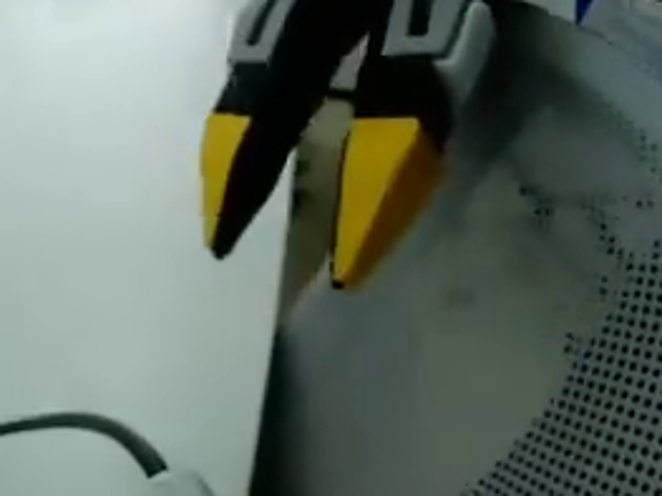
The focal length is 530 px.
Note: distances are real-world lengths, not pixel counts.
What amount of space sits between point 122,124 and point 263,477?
41.1 centimetres

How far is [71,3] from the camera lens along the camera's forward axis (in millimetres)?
995

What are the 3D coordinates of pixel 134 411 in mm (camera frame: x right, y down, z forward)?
(-107, 91, 271)

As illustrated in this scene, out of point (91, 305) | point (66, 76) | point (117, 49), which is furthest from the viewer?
point (117, 49)

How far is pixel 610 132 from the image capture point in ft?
0.615

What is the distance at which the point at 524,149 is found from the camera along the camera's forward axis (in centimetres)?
22.0

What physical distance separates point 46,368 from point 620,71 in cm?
33.8

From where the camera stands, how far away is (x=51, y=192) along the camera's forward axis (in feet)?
1.390

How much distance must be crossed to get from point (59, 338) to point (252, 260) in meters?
0.148

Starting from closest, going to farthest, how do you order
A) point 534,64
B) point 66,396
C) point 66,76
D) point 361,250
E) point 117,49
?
point 361,250 → point 534,64 → point 66,396 → point 66,76 → point 117,49

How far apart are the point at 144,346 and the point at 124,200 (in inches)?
6.49

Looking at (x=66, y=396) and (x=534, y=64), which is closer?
(x=534, y=64)

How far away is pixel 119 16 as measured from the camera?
0.892 metres

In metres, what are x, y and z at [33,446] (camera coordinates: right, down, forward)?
(-0.157, 0.108, 0.241)

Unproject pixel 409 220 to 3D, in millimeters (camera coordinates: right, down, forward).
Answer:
(23, -8, 155)

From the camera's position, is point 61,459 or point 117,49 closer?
point 61,459

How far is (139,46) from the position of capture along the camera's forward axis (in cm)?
74.6

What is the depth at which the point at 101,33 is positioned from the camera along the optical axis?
31.45 inches

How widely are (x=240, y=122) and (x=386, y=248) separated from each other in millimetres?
65

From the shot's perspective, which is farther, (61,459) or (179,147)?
(179,147)

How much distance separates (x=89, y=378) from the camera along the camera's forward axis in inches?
11.12

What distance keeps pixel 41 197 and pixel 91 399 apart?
23.0cm

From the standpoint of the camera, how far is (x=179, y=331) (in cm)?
32.2
